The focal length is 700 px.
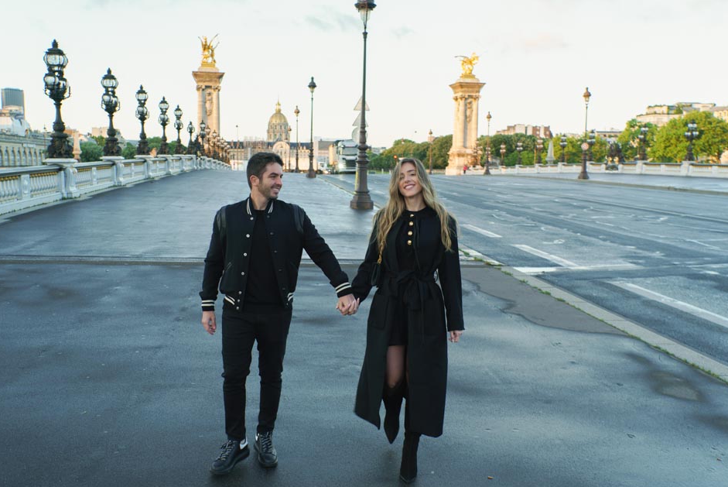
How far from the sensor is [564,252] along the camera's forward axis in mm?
14539

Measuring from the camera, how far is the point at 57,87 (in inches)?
945

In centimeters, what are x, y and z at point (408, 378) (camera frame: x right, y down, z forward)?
(27, 82, 424)

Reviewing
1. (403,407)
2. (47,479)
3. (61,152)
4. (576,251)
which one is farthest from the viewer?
(61,152)

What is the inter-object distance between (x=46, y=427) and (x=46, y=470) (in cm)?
69

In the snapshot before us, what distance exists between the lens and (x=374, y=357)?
4.20 meters

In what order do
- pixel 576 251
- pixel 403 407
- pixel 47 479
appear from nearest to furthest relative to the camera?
pixel 47 479, pixel 403 407, pixel 576 251

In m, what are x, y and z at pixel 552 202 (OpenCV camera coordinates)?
(7.90, -1.72, 29.45)

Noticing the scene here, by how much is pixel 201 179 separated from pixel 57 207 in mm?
19551

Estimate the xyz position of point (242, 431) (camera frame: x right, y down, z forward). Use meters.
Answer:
(-0.75, 1.17, 4.33)

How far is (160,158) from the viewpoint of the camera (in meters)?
43.1

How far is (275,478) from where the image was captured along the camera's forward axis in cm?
417

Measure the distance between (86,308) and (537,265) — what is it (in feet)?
26.2

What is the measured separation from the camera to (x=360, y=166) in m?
24.8

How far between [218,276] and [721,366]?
477 centimetres

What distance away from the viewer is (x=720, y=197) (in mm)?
33836

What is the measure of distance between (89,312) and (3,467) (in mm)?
4054

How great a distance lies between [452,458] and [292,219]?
184 centimetres

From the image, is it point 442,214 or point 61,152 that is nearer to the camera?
point 442,214

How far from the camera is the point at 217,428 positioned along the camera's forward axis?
15.9ft

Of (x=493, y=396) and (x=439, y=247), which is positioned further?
(x=493, y=396)

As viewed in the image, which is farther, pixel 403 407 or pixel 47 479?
pixel 403 407

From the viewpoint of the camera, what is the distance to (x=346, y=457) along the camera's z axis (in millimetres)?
4452
